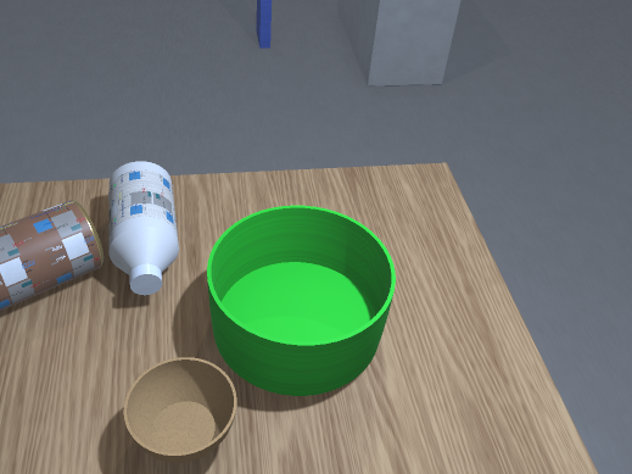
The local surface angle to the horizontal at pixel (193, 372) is 73 degrees.
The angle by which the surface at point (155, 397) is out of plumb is 30 degrees.
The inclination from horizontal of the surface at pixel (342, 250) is 88 degrees.
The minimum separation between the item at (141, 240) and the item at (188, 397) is 10 cm.
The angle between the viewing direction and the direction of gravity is 46 degrees.
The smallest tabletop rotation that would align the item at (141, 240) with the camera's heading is 17 degrees.
